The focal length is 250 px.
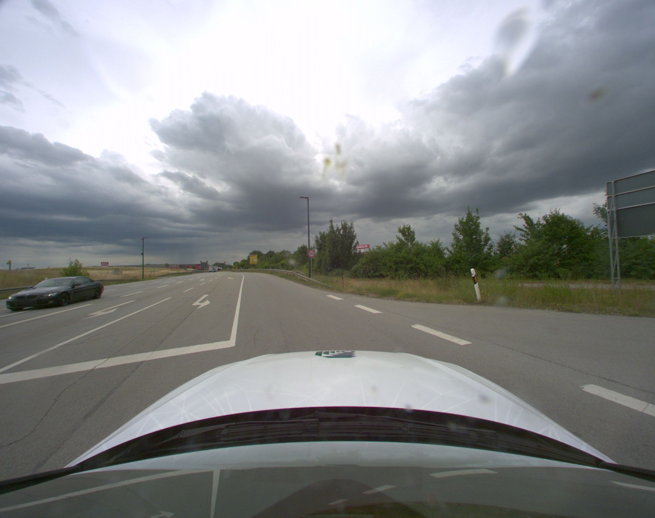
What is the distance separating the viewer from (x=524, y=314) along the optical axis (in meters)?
5.95

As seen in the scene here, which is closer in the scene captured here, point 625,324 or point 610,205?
point 625,324

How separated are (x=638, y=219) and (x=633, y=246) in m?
7.82

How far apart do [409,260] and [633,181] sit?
40.2 feet

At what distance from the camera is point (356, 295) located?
11074 mm

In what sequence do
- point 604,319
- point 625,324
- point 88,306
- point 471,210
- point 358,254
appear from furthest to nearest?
point 358,254 → point 471,210 → point 88,306 → point 604,319 → point 625,324

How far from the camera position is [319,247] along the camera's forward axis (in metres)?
33.5

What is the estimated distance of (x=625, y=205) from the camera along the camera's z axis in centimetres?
832

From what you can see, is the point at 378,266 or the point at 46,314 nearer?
the point at 46,314

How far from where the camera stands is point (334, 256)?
26983 mm

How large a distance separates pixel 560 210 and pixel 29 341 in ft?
80.2

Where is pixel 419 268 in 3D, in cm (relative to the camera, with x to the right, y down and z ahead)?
(685, 88, 1917)

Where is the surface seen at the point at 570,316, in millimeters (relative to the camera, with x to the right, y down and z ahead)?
(5395, 1317, 5550)

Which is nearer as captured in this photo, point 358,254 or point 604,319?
point 604,319

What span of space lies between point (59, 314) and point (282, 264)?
146 feet

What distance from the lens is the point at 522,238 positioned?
18.0m

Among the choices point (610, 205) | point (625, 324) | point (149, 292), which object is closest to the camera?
point (625, 324)

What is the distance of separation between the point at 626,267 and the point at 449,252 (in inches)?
342

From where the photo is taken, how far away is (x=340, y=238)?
2597 centimetres

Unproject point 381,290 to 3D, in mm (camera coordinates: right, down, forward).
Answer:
(2175, 1445, 10883)

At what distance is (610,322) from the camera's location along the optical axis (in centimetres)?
499

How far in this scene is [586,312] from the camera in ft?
19.5

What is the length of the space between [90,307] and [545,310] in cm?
1683
